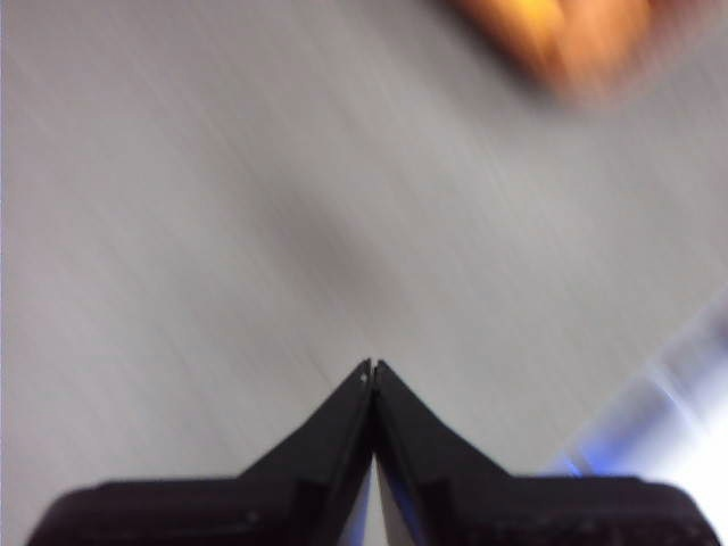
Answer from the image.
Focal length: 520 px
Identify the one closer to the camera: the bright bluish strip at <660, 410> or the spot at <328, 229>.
The nearer one is the bright bluish strip at <660, 410>.
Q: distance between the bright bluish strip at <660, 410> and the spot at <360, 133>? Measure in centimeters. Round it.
32 centimeters or so.
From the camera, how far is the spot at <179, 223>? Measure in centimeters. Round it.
Estimated at 44 centimeters.
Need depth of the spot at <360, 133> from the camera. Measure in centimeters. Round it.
Looks like 45 centimeters.
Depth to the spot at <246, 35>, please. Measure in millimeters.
Depth: 499 millimeters.
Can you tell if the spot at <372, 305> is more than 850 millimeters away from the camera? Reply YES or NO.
NO
